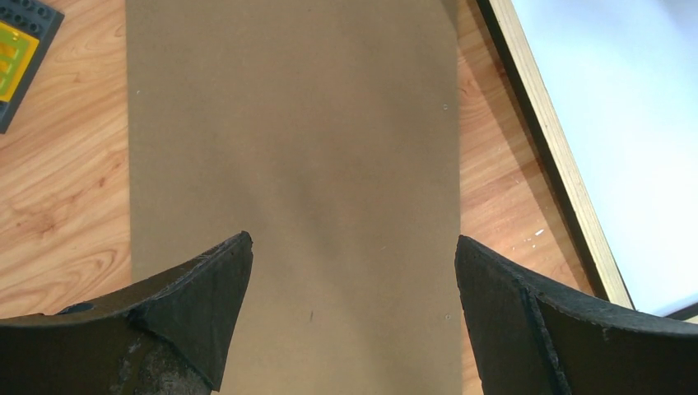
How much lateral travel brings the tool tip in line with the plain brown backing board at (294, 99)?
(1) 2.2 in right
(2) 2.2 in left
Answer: 2
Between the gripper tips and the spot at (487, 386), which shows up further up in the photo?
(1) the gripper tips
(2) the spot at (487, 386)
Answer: 1
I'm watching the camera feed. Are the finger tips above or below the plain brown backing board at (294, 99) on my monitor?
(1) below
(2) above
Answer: 1
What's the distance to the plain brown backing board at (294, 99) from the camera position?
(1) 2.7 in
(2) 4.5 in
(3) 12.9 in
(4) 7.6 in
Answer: 3
